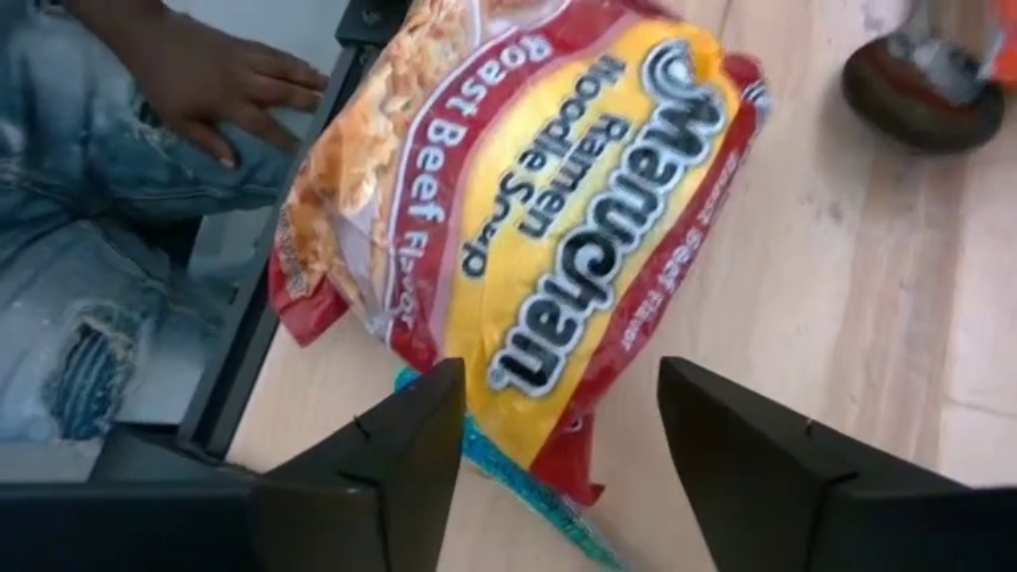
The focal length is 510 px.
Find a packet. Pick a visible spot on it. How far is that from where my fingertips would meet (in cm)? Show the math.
Where the fingertips would meet: pixel (560, 375), depth ~ 10.9 cm
Packet: pixel (510, 189), depth ~ 11.8 cm
Forward = object depth - fingertip depth = 11.8 - 10.9 = 0.9 cm
Right of the fingertips ~ -1.1 cm
Down from the fingertips ~ -4.1 cm
Straight-line distance = sqrt(forward**2 + right**2 + down**2) = sqrt(0.9**2 + (-1.1)**2 + (-4.1)**2) = 4.3 cm
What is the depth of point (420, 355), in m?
0.12
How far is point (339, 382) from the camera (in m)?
0.15
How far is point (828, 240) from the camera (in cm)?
14.2
